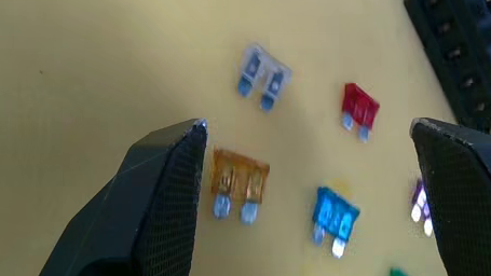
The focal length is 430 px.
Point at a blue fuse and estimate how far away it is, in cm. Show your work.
Position in the image: (336, 216)
Opposite edges: (321, 244), (340, 196)
Span in the image = sqrt((340 - 321)^2 + (244 - 196)^2) = 52 px
True span: about 1.8 cm
Distance = focal length * true span / span in the image = 430 * 1.8 / 52 = 14.9 cm
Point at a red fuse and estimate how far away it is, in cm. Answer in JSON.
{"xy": [359, 108], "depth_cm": 17.3}
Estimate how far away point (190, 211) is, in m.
0.082
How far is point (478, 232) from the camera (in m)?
0.070
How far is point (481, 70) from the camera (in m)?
0.224
